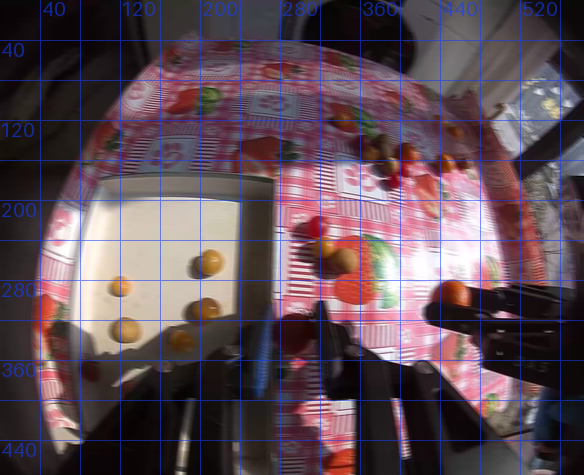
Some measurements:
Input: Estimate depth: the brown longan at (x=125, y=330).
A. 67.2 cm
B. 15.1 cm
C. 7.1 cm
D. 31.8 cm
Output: B
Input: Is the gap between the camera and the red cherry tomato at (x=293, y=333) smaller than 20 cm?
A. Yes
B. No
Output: A
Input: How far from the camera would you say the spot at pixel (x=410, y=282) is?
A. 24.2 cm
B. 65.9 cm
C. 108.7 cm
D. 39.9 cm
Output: A
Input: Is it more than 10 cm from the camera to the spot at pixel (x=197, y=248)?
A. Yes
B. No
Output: A
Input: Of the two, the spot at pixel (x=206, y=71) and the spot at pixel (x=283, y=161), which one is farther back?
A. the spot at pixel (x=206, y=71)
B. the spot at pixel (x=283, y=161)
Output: A
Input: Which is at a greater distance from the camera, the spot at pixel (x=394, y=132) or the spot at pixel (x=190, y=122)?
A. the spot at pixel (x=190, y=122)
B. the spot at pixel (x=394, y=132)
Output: B
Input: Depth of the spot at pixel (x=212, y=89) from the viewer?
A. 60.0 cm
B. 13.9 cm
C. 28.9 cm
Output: C
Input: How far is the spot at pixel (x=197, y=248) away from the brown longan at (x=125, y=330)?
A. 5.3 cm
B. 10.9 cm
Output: B
